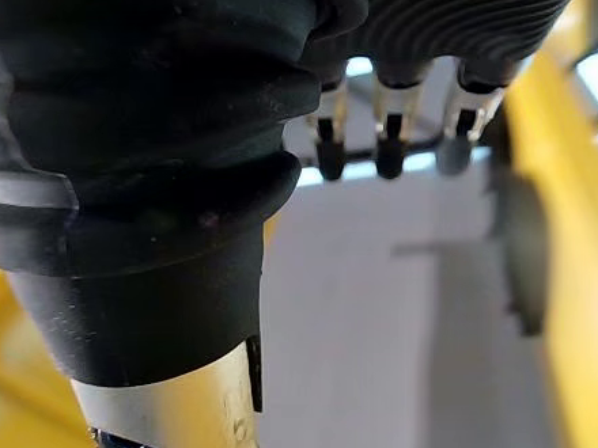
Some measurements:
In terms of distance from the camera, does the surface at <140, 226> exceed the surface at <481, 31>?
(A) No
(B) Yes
(A)
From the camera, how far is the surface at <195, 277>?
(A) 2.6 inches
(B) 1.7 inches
(A)
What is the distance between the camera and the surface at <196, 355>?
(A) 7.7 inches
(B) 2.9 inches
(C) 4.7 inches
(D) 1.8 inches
(B)
